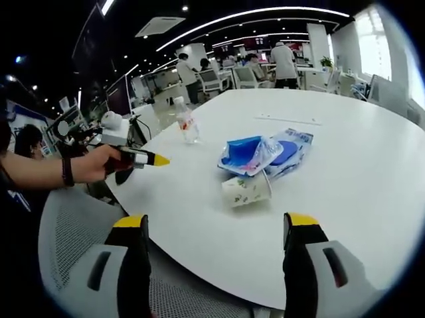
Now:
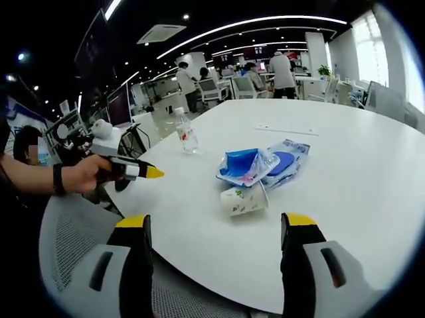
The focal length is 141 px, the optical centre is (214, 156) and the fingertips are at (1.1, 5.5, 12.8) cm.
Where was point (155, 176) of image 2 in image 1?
[161, 164]
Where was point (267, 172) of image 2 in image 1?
[270, 161]
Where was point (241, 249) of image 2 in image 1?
[243, 241]
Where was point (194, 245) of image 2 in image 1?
[195, 237]
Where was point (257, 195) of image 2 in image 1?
[260, 185]
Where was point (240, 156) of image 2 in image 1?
[242, 145]
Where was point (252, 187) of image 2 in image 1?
[254, 176]
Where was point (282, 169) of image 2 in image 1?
[285, 159]
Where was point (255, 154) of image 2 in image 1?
[258, 142]
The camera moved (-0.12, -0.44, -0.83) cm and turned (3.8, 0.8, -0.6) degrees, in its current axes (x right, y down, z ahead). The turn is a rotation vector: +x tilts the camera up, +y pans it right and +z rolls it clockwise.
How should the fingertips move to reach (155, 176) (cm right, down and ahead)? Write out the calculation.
Same point in image 1: (161, 164)
Lens distortion: small
Without the rotation = (161, 164) rotated by (-3.8, -0.8, 0.6) degrees = (158, 173)
Shift in x = 158 − 155 = 3 px, too small to triangulate
Estimated depth ≈ 29.5 cm
Right of the camera ≈ -13.5 cm
Down from the camera ≈ 4.5 cm
From the fingertips = (right, down, depth) − fingertips = (-13.5, 4.5, 29.5) − (1.1, 5.5, 12.8) = (-14.6, -1.0, 16.7) cm
Would the fingertips close on that exact spot? no
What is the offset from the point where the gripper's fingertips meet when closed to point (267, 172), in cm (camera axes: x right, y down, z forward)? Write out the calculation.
Same point in image 1: (270, 161)
Lens distortion: small
Without the rotation = (270, 161) rotated by (-3.8, -0.8, 0.6) degrees = (268, 171)
Shift in x = 268 − 267 = 1 px, too small to triangulate
Estimated depth ≈ 24.2 cm
Right of the camera ≈ 9.5 cm
Down from the camera ≈ 3.0 cm
From the fingertips = (right, down, depth) − fingertips = (9.5, 3.0, 24.2) − (1.1, 5.5, 12.8) = (8.4, -2.5, 11.4) cm
Would the fingertips close on that exact spot? no
